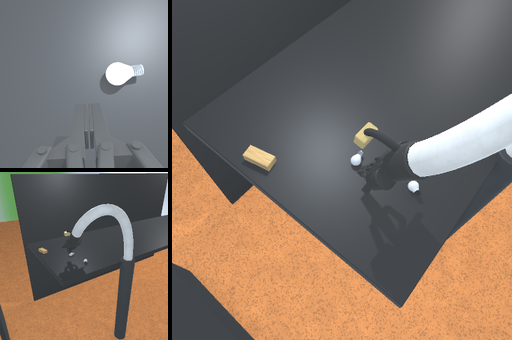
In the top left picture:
The z-distance from the camera to the bulb at [122, 72] is 14 cm.
Along the camera's viewing axis, the spot at [141, 43] is 17 cm out.
From where the picture was taken, the spot at [57, 109] is about 16 cm away.
The spot at [42, 17] appears at a camera distance of 18 cm.
The estimated depth of the spot at [118, 138] from the camera is 16 cm.
From where the picture was taken, the spot at [22, 30] is about 18 cm away.
The estimated distance from the spot at [22, 30] to the bulb at [122, 72] is 13 cm.
